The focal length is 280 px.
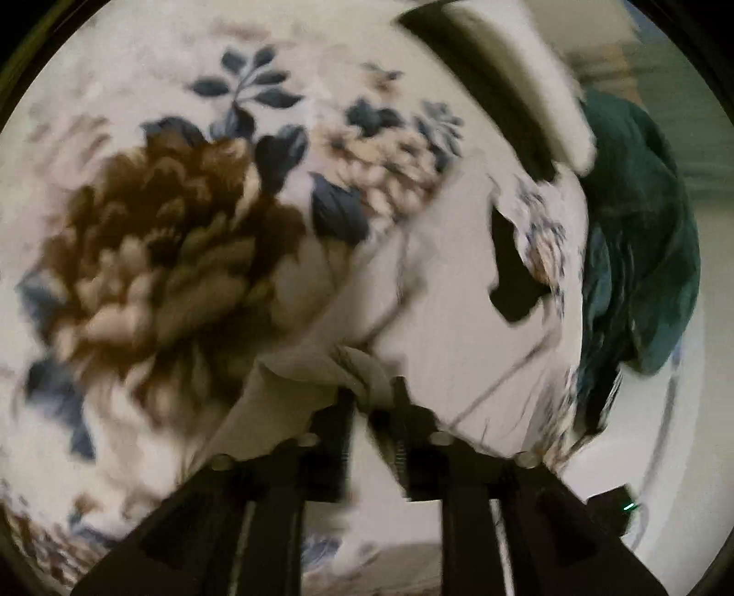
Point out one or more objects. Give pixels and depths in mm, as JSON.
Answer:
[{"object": "small white garment", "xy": [464, 293], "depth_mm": 226}, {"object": "floral bedspread", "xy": [174, 239], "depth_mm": 105}]

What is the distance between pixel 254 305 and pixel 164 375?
0.059 meters

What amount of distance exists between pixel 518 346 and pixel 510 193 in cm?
17.7

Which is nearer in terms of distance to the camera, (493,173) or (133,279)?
(133,279)

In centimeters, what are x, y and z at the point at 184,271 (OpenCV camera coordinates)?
(-8.5, -1.9, 11.0)

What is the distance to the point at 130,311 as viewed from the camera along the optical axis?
93mm

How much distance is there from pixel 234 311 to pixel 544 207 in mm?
399

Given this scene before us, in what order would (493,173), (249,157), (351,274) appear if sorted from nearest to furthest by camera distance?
(249,157), (351,274), (493,173)

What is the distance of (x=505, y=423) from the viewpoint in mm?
300

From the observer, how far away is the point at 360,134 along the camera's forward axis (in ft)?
0.524

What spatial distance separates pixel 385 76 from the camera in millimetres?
164

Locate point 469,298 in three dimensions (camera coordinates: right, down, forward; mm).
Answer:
(86, -13, 232)

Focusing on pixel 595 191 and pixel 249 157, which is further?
pixel 595 191

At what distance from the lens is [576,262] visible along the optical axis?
41.3 cm

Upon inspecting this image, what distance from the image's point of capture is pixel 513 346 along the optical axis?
28.9 cm

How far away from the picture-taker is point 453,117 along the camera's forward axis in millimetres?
211

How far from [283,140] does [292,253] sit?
67 mm

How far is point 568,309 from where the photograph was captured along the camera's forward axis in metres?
0.399
